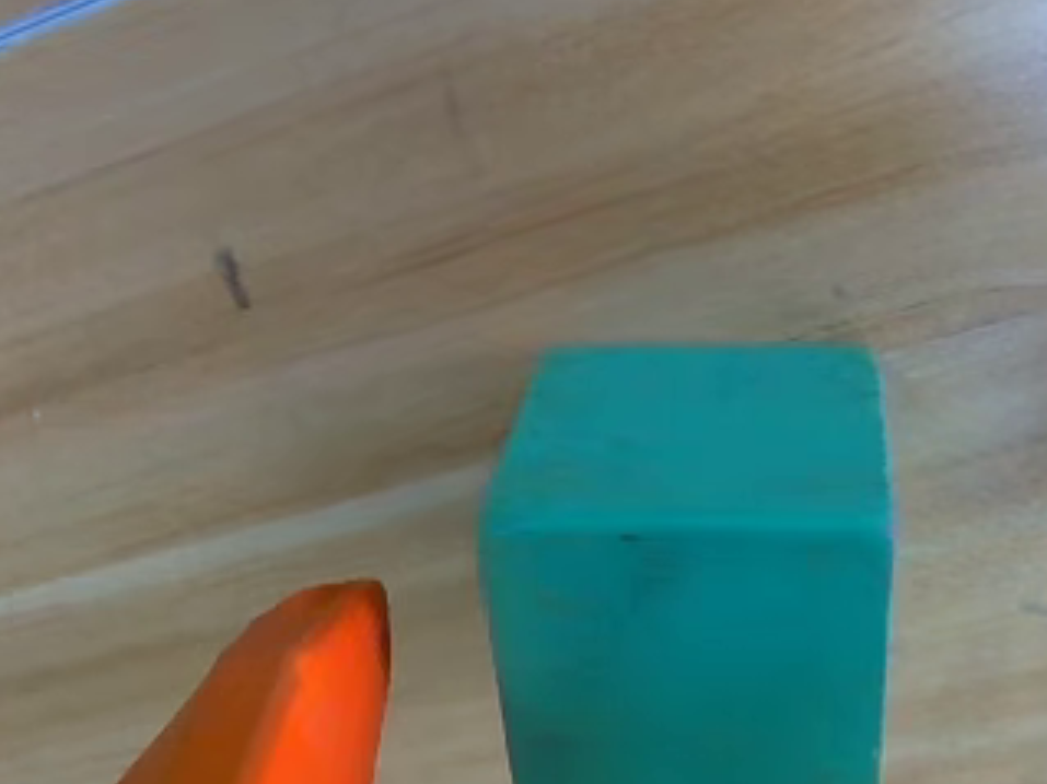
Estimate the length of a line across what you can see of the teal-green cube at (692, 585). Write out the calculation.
Actual span ~ 4.0 cm
Edge pixels: (484, 585), (891, 585)
Span in pixels = 891 - 484 = 407 px
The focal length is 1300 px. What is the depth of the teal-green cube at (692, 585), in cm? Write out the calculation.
Distance = focal length * actual span / span in pixels = 1300 * 4.0 / 407 = 12.8 cm
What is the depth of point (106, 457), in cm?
17.1
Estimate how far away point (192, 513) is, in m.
0.17
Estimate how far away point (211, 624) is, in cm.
18.5
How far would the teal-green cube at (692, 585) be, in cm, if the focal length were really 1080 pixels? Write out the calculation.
Distance = focal length * actual span / span in pixels = 1080 * 4.0 / 407 = 10.6 cm
